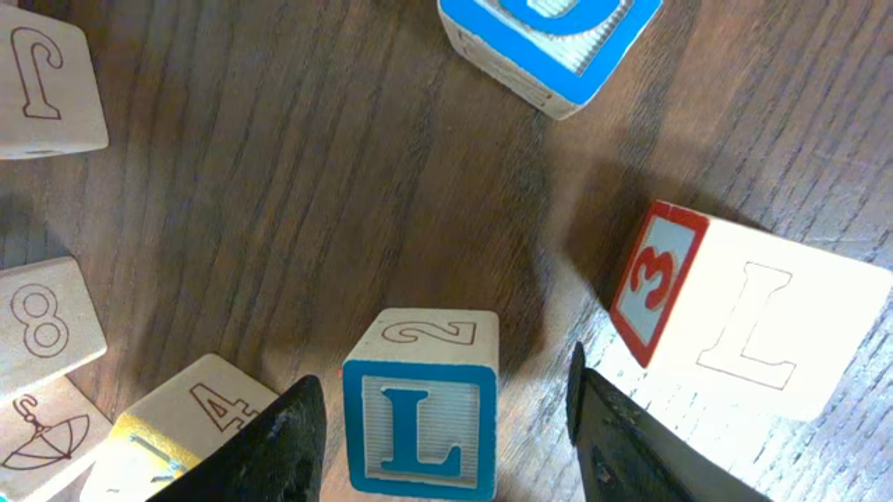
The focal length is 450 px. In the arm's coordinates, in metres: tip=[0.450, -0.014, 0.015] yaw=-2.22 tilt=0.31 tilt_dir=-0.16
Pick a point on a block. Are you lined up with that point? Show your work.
Block: at (745, 308)
Spot straight below the gripper: (441, 414)
Offset right in the image ≈ 0.053 m
Offset up in the image ≈ 0.028 m
Image right, in the arm's axes = (cos(yaw), sin(yaw)) = (cos(-2.22), sin(-2.22)) = (-0.605, -0.797)
Image up, in the arm's axes = (-sin(yaw), cos(yaw)) = (0.797, -0.605)
Move = offset right * image right + offset up * image up = 0.053 * (-0.605, -0.797) + 0.028 * (0.797, -0.605) = (-0.010, -0.059) m
Target = tip + move = (0.450, -0.014) + (-0.010, -0.059) = (0.440, -0.073) m
Distance to move = sqrt((-0.010)^2 + (-0.059)^2) = 0.060 m
Lined up (within 0.02 m)? 0.060 >= 0.02, so no
